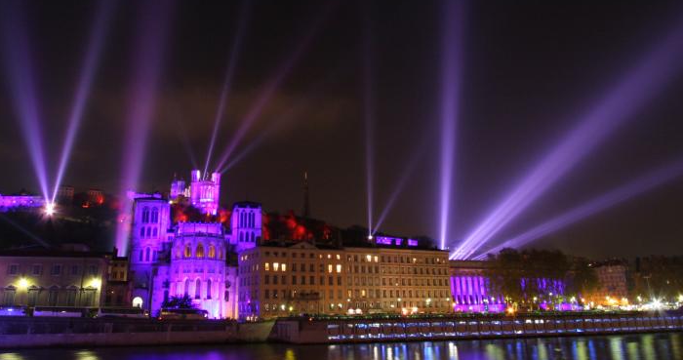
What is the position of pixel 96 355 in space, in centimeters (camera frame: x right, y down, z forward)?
(-2785, 1996, 5913)

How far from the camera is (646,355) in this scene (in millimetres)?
56635

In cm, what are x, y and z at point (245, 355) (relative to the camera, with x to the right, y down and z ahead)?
(-1094, 1989, 5972)

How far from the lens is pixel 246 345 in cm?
7855

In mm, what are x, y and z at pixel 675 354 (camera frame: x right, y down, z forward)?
(34888, 18379, 57580)

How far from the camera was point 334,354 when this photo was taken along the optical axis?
61776 millimetres

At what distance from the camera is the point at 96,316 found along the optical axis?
245ft

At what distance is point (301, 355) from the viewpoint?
60354 millimetres

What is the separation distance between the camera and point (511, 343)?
266ft

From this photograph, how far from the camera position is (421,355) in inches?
2336

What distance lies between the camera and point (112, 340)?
237 feet

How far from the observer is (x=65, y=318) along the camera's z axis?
2765 inches
